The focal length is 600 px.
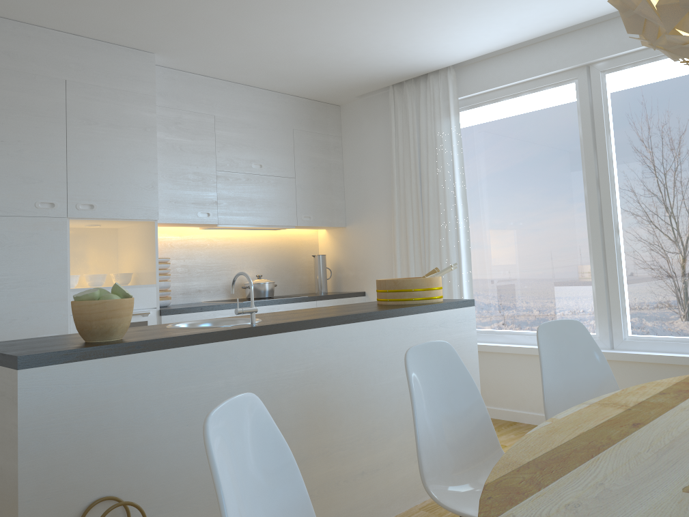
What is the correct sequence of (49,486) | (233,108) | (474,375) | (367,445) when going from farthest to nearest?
(233,108) → (474,375) → (367,445) → (49,486)

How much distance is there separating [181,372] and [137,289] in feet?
6.51

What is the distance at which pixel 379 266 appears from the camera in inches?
210

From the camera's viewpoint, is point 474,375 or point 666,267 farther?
point 666,267

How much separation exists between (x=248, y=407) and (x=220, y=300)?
12.6ft

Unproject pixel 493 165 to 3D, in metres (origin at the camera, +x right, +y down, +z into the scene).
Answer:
(1.15, -0.72, 4.62)

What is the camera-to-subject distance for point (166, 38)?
383 cm

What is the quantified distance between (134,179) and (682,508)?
3623 millimetres

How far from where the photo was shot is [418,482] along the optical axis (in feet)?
9.95

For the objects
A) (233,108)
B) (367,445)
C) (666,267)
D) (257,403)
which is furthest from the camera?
(233,108)

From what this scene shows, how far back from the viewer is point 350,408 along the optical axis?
272 cm

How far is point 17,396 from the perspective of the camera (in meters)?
1.77

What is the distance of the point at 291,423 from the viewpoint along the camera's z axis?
2.48 metres

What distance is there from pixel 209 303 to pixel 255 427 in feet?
11.1

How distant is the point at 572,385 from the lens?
248 cm

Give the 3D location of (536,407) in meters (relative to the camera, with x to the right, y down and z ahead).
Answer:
(1.35, 1.05, 4.34)

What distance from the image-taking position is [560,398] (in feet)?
7.97

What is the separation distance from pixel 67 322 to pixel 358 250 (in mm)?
2638

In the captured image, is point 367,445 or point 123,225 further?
point 123,225

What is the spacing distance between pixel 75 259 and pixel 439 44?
9.73 ft

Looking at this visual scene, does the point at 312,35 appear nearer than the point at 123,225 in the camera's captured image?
Yes

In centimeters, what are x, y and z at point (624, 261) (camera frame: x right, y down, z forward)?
(183, 2, 396)

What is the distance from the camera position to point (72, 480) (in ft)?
6.13
